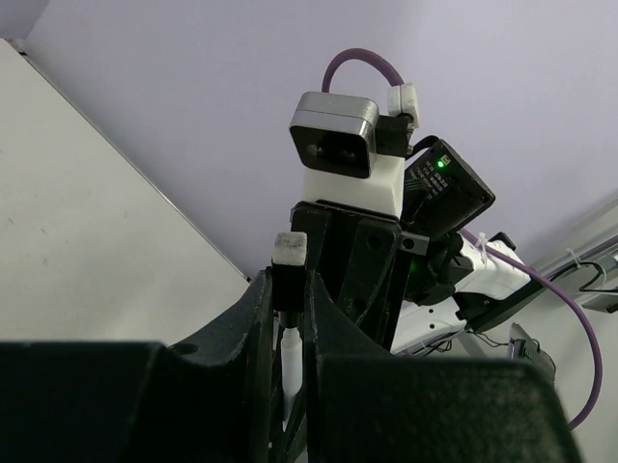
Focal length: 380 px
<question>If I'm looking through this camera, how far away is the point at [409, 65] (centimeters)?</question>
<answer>approximately 67.8 centimetres</answer>
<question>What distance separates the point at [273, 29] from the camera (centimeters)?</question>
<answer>approximately 67.1 centimetres</answer>
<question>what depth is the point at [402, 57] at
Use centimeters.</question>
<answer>approximately 67.4 centimetres</answer>
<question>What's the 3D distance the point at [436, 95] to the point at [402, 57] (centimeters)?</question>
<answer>approximately 9.4 centimetres</answer>
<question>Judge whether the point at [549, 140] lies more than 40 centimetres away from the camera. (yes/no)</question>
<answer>yes</answer>
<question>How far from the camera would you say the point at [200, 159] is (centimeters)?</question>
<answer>approximately 77.2 centimetres</answer>
